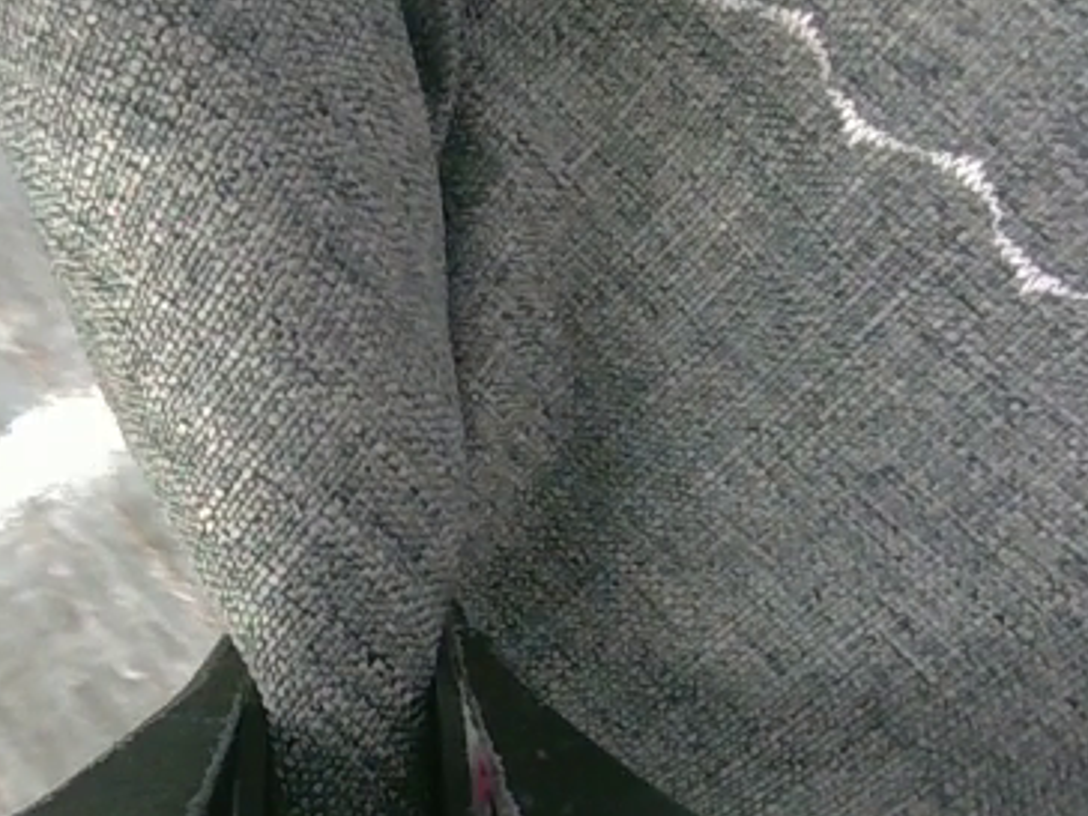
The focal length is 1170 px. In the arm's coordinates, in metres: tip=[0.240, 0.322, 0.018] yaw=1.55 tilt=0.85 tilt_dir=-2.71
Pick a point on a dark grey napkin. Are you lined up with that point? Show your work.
Dark grey napkin: pixel (617, 219)
Spot straight below the gripper: (389, 618)
Error right in the image: about 0.030 m
Error up in the image: about 0.051 m
Image right, in the arm's axes = (cos(yaw), sin(yaw)) = (cos(1.55), sin(1.55)) = (0.021, 1.000)
Image up, in the arm's axes = (-sin(yaw), cos(yaw)) = (-1.000, 0.021)
Move = error right * image right + error up * image up = 0.030 * (0.021, 1.000) + 0.051 * (-1.000, 0.021) = (-0.050, 0.031) m
New position = tip + move = (0.240, 0.322) + (-0.050, 0.031) = (0.190, 0.353) m
Distance to move = sqrt((-0.050)^2 + 0.031^2) = 0.059 m
Lined up (within 0.02 m)? 0.059 >= 0.02, so no
